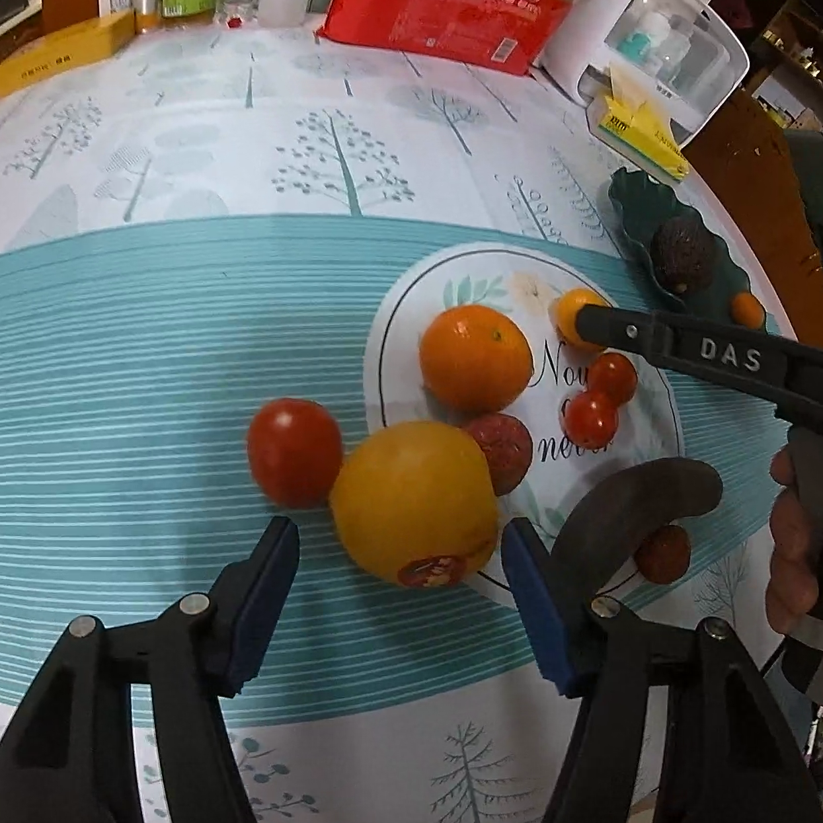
<question>If this photo were flipped upside down, would the small orange at (476, 358) appear above the yellow fruit at (414, 504)?</question>
<answer>No.</answer>
<question>Sweeping upward from the bottom border of the picture, would the yellow fruit at (414, 504) be reached before the small orange at (476, 358)?</question>
<answer>Yes.</answer>
<question>Would the small orange at (476, 358) have to shift right in the image to move horizontally toward the tomato at (292, 438)?</question>
<answer>No.</answer>
<question>In the camera image, which way does the gripper travel when it goes straight from the small orange at (476, 358) over to the tomato at (292, 438): right or left?</question>
<answer>Left.</answer>
